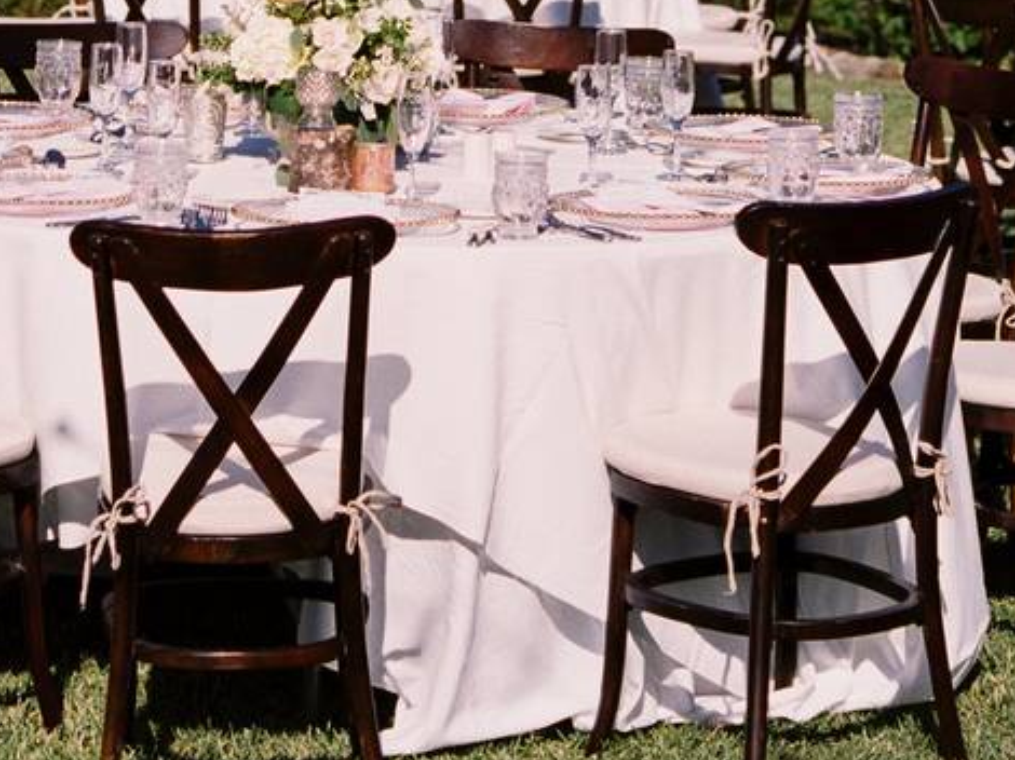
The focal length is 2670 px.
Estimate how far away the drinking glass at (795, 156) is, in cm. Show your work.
Endpoints: (794, 123), (794, 201)
True size ≈ 15.3 cm
Apparent size = 201 - 123 = 78 px
Distance from the camera = focal length · true size / apparent size = 2670 · 15.3 / 78 = 523.7 cm
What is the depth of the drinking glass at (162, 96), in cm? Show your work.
Endpoints: (164, 59), (161, 136)
True size ≈ 16.2 cm
Apparent size = √((164 - 161)² + (136 - 59)²) = 77 px
Distance from the camera = focal length · true size / apparent size = 2670 · 16.2 / 77 = 561.7 cm
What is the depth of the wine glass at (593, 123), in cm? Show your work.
Endpoints: (593, 63), (606, 181)
True size ≈ 25.2 cm
Apparent size = √((606 - 593)² + (181 - 63)²) = 119 px
Distance from the camera = focal length · true size / apparent size = 2670 · 25.2 / 119 = 565.4 cm
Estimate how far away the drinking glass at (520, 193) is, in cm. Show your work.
Endpoints: (520, 147), (520, 239)
True size ≈ 16.8 cm
Apparent size = 239 - 147 = 92 px
Distance from the camera = focal length · true size / apparent size = 2670 · 16.8 / 92 = 487.6 cm
